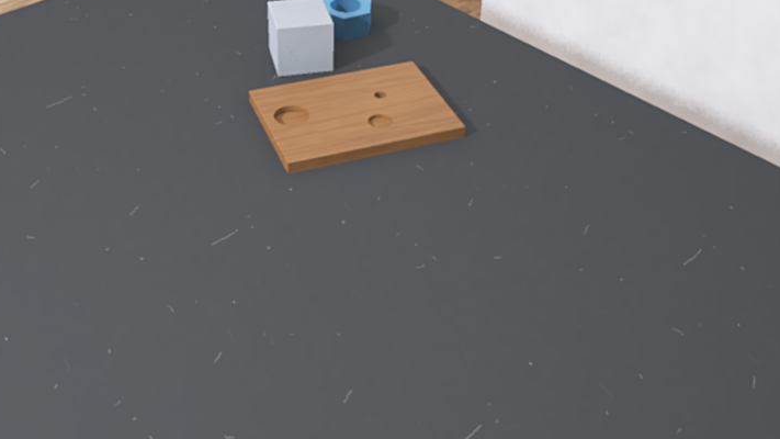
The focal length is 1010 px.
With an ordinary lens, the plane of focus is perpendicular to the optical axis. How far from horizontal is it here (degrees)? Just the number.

50

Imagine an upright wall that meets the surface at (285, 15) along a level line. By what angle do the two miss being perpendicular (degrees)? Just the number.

0

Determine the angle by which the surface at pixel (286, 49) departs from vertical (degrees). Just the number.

0

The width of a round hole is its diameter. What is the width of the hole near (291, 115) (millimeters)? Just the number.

24

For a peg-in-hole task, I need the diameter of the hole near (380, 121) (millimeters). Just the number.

17

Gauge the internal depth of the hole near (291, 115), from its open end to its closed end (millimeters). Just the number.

5

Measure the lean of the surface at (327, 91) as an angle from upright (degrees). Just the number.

90

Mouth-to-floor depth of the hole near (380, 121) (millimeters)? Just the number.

3

